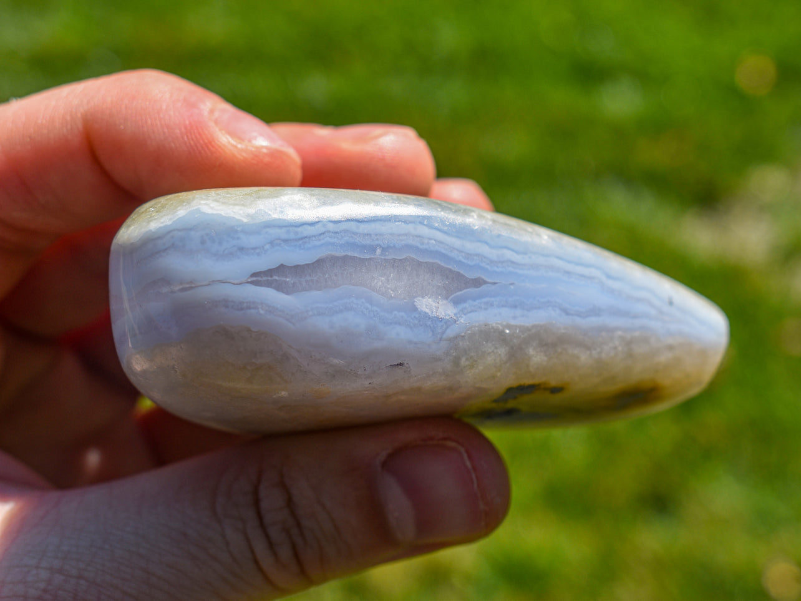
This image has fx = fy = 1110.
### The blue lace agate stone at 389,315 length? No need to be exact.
8 centimetres.

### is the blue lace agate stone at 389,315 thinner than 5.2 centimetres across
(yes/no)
Yes.

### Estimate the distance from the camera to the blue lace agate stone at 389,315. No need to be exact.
15 centimetres.

